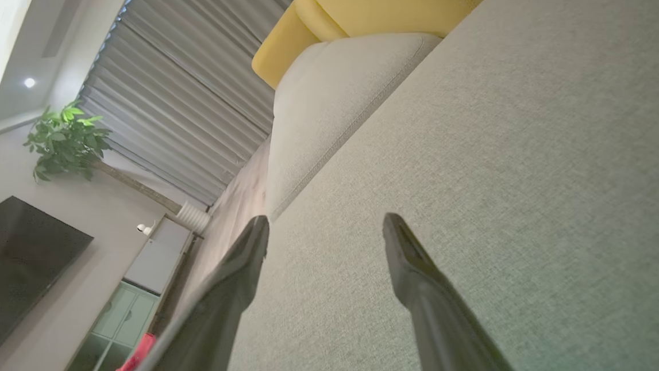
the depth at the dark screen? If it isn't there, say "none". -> 1.76 m
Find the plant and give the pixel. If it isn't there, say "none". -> [65, 140]
